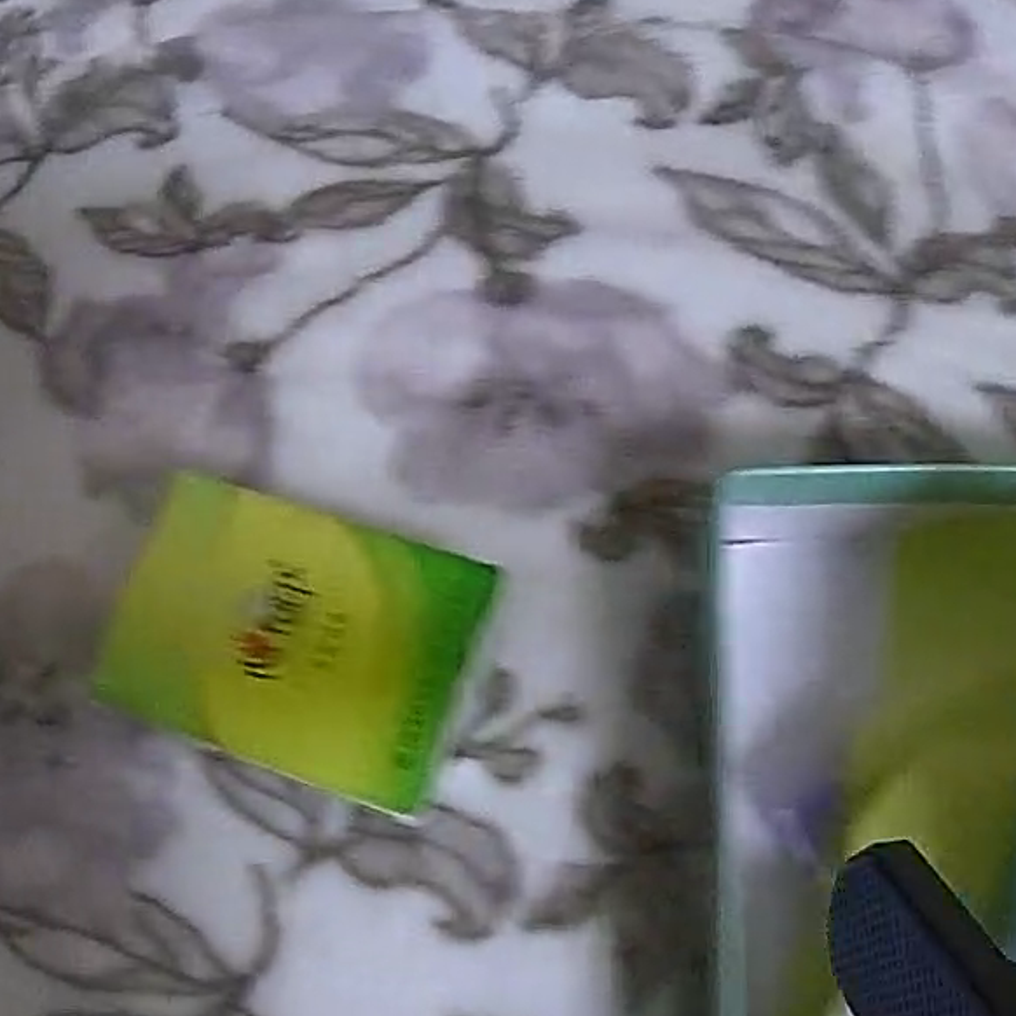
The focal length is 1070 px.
To centre the green tissue pack @ (297, 638) by extending the frame, which side should I extend, left or right?
Answer: Left.
Moving sideways, through which edge could the green tissue pack @ (297, 638) leave the frame only after the longer trip: right or left?
Answer: Right.
